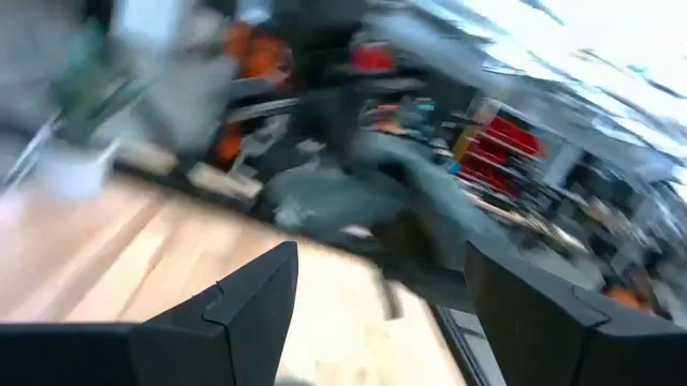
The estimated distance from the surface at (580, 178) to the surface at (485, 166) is 4.4 ft.
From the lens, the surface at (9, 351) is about 0.1 ft away.
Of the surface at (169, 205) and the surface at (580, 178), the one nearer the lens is the surface at (169, 205).
